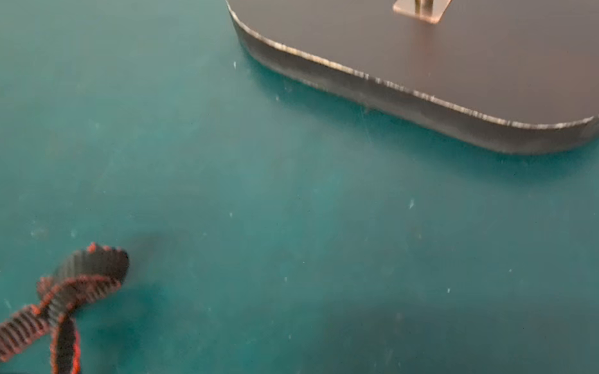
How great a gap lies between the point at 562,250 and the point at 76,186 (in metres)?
0.21

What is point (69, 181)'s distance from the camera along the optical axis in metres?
0.21

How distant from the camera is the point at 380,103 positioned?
207 millimetres

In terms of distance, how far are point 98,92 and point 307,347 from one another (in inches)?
6.51

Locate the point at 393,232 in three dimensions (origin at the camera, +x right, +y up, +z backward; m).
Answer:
(0.040, -0.017, -0.176)

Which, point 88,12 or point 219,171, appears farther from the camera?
point 88,12

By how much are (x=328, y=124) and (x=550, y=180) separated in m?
0.11

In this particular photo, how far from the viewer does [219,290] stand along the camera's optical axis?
17.4 cm

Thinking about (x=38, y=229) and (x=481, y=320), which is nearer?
(x=481, y=320)

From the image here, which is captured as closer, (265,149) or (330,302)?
(330,302)

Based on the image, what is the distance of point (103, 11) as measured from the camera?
0.932 ft

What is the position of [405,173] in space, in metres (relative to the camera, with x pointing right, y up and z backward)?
(0.049, 0.006, -0.191)

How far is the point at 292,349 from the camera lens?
0.516ft

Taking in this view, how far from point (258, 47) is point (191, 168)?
66mm

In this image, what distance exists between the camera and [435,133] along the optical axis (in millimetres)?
201

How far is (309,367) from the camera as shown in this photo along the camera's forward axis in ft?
0.50

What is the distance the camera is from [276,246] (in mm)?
181

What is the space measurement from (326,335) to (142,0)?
22.4 cm

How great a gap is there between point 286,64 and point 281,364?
0.13m

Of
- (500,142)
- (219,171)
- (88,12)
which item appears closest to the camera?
(500,142)

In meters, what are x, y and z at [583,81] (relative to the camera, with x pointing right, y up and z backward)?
(0.135, 0.047, -0.182)

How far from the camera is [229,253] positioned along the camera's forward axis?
0.599 ft

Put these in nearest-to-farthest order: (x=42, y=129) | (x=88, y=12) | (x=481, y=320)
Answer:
1. (x=481, y=320)
2. (x=42, y=129)
3. (x=88, y=12)
